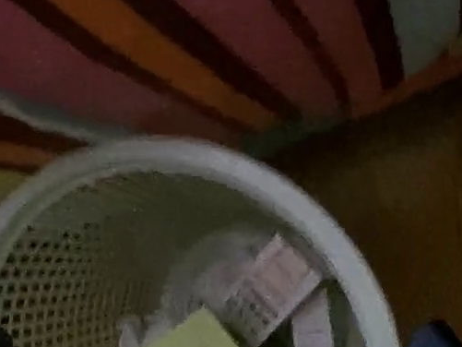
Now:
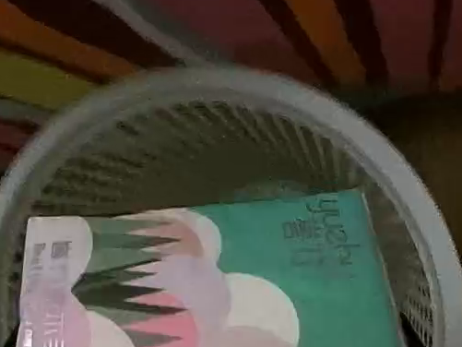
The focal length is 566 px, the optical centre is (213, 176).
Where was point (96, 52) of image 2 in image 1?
[9, 147]
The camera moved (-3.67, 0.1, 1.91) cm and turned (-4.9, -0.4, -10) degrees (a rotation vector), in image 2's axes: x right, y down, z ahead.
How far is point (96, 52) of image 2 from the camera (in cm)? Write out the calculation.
Match in image 1: (9, 147)
Lens distortion: too large to triangulate
Depth by eye: about 21.0 cm
